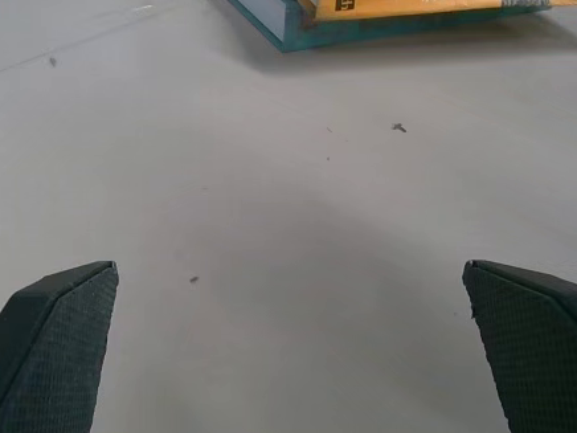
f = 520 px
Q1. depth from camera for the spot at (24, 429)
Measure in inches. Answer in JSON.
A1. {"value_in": 2.3}

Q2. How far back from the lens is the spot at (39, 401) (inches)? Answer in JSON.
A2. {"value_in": 2.5}

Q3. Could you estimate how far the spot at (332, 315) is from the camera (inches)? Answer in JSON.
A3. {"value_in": 7.2}

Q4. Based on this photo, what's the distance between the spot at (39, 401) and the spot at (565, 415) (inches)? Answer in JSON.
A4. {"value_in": 2.8}

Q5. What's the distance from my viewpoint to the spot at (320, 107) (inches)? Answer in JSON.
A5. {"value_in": 11.5}

